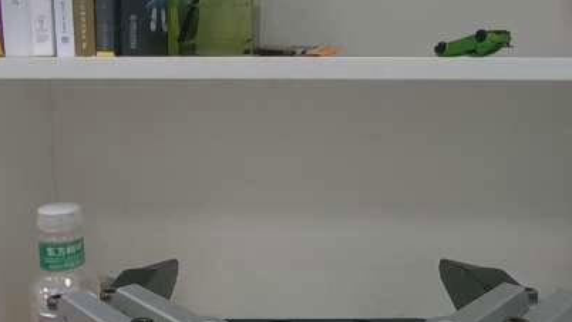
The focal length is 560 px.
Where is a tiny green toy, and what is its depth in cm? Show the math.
Position in the image: (485, 42)
Opposite edges: (438, 43), (510, 43)
Size in pixels = 510 - 438 = 72 px
Physical size: about 7.5 cm
Distance = focal length * physical size / size in pixels = 560 * 7.5 / 72 = 58.3 cm
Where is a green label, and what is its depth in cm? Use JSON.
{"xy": [56, 255], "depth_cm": 52.8}
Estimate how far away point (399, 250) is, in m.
0.73
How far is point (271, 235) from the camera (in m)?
0.74
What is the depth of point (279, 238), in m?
0.74
